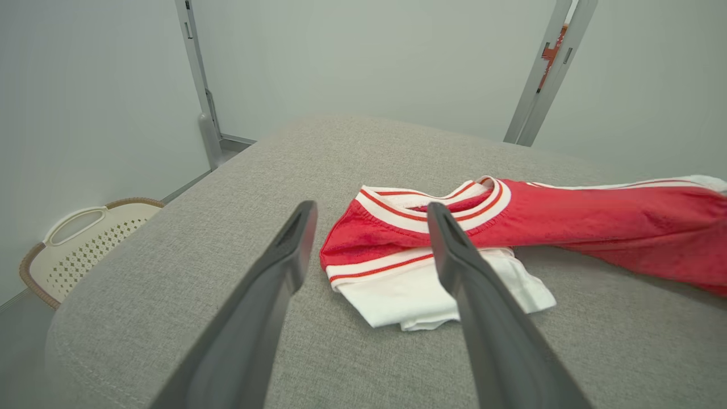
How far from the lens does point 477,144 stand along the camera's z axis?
17.39 inches

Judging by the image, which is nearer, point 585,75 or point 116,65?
point 116,65

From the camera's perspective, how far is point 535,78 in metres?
0.670

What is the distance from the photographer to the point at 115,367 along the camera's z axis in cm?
17.6

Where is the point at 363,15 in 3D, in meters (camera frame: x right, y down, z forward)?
(0.002, -0.466, 0.707)

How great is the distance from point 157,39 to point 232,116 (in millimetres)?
421

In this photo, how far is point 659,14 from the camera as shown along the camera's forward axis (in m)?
0.530

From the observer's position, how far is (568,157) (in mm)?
431

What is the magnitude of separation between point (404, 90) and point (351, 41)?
0.638 ft

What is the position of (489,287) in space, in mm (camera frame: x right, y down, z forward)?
(32, 23, 69)

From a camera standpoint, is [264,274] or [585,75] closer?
[264,274]

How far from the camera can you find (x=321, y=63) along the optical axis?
2.644 ft

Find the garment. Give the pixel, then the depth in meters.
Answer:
[596,221], 0.222 meters

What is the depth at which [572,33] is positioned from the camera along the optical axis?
23.57 inches

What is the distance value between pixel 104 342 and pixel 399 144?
1.234 ft

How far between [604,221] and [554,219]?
0.038 meters

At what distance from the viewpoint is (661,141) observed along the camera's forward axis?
2.133ft

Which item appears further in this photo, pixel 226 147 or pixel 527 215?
pixel 226 147
